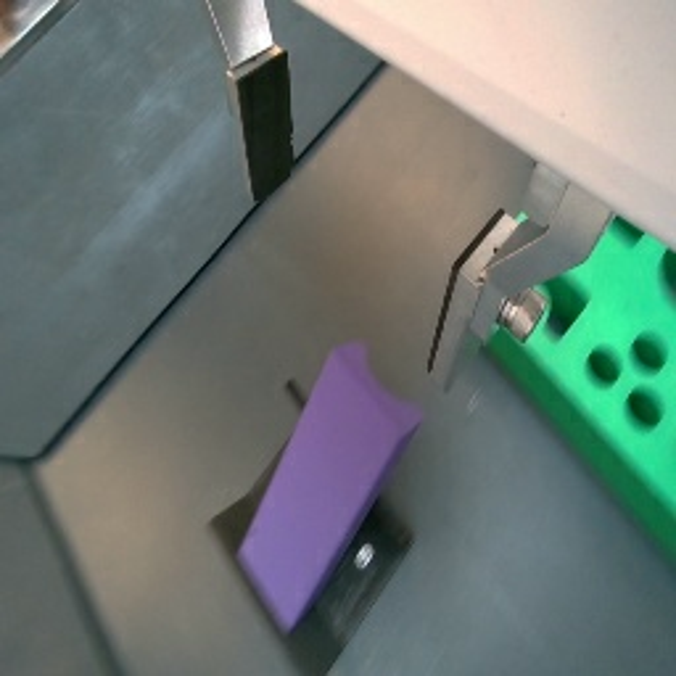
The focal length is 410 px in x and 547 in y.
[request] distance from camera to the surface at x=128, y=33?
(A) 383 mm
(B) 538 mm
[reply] A
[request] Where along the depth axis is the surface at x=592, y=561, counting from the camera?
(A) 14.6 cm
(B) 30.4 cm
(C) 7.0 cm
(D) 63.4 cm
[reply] B
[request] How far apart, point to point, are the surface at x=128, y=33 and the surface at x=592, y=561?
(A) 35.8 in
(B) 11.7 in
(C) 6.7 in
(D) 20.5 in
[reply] D
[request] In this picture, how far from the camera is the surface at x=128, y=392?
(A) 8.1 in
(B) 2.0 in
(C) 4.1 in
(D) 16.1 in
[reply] D
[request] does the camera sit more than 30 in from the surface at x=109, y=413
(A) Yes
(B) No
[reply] B
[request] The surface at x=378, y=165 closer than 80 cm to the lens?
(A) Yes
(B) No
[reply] A
